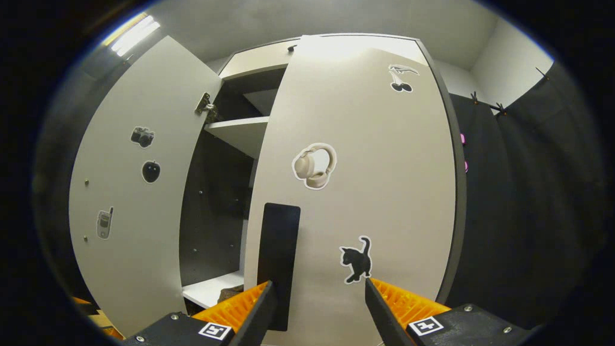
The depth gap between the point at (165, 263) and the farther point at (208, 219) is 15.9 centimeters.
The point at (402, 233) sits 19.5 centimeters from the camera.
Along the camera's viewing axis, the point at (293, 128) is 24.3 centimeters out.
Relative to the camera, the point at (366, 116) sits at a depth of 23.9 centimeters.
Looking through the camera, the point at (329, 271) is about 19.3 centimeters away.
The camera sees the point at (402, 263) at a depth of 18.4 centimeters.
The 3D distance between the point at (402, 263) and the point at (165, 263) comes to 42.7 centimeters.
